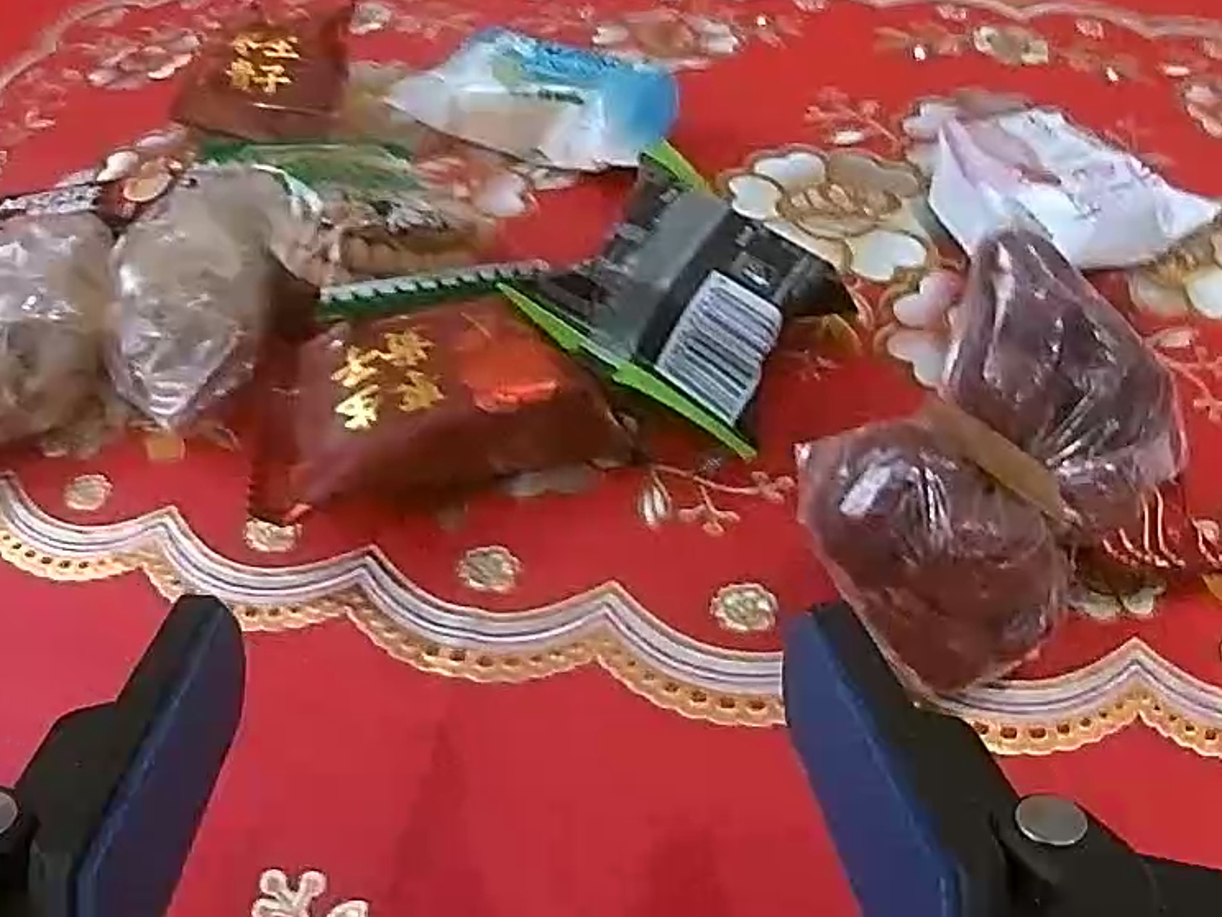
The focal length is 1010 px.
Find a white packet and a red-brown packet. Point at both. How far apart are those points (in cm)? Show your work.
White packet: at (1029, 165), depth ~ 21.6 cm
Red-brown packet: at (436, 403), depth ~ 19.3 cm
Difference in the image plane ~ 14.9 cm
Depth difference = 21.6 - 19.3 = 2.3 cm
Straight-line distance = sqrt(difference in the image plane**2 + depth difference**2) = sqrt(14.9**2 + 2.3**2) = 15.1 cm
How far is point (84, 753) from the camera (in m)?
0.083
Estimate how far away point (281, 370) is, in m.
0.215
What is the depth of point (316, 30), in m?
0.283
